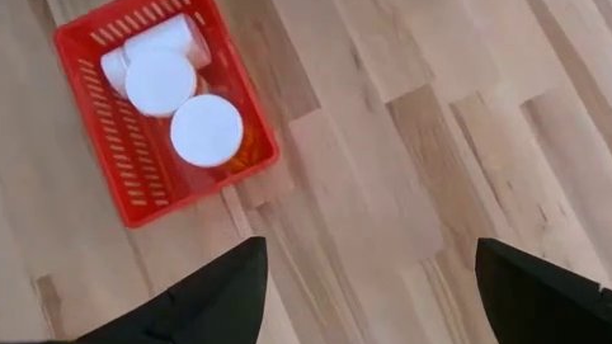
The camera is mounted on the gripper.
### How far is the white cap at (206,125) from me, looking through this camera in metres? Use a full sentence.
From the lens, the white cap at (206,125) is about 0.255 m away.

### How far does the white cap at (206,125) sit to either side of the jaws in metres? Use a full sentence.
Centering the tool tip on the white cap at (206,125) calls for a sideways translation of 0.092 m to the left.

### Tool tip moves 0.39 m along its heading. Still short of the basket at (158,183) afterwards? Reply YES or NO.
NO

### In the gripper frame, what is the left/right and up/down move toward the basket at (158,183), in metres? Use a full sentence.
To line the gripper up with the basket at (158,183) in its own frame, it should move 0.148 m to the left and 0.056 m down.

